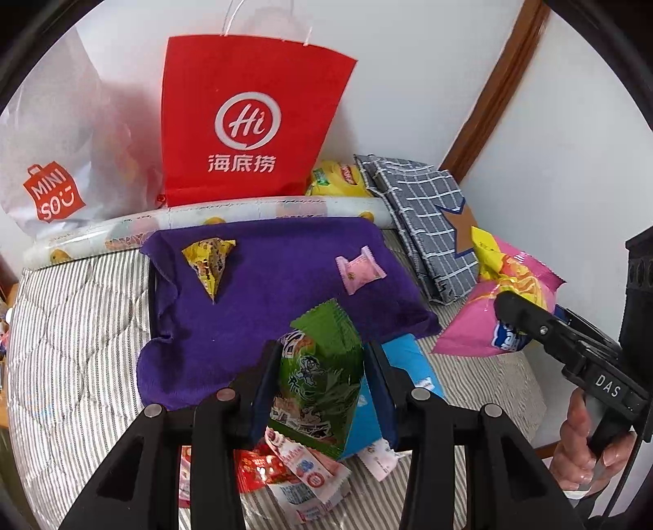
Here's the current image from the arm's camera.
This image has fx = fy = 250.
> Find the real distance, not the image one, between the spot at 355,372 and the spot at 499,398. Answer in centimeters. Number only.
38.7
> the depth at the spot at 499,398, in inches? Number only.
12.4
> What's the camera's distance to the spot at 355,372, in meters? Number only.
0.109
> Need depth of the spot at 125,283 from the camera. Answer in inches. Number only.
9.7
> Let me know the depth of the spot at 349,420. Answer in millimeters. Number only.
113
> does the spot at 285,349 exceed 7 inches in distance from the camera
No.
